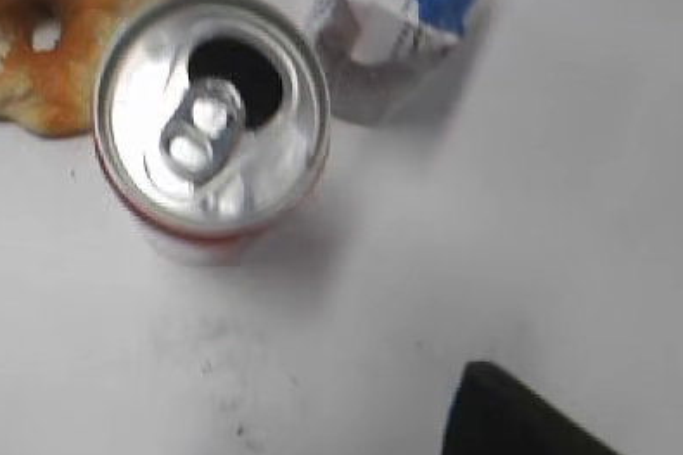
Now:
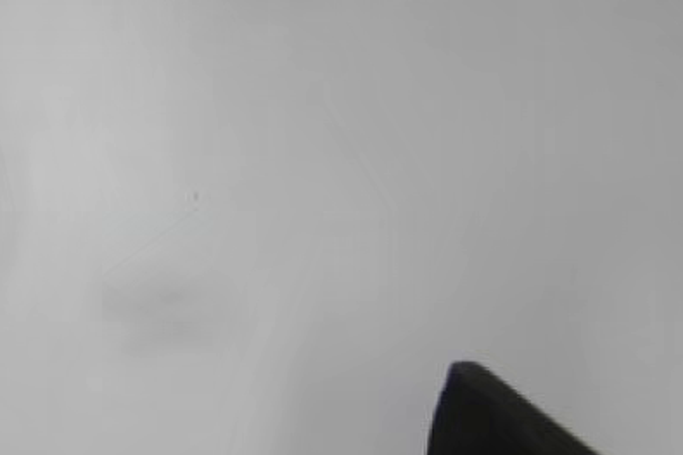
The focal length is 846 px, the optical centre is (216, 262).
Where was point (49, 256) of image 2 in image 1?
out of view
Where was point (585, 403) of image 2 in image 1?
out of view
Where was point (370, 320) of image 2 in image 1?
out of view
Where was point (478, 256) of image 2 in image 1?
out of view
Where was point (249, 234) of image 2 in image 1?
out of view
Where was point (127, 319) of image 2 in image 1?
out of view
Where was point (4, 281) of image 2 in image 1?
out of view
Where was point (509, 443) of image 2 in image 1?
on the gripper
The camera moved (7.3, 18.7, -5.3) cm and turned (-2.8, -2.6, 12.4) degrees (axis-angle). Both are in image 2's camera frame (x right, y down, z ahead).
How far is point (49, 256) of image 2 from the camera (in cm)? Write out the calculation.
In image 1: out of view, so can't triangulate
Estimated depth: about 36.1 cm
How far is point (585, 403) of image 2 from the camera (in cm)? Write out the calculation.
In image 1: out of view, so can't triangulate
Estimated depth: about 35.2 cm
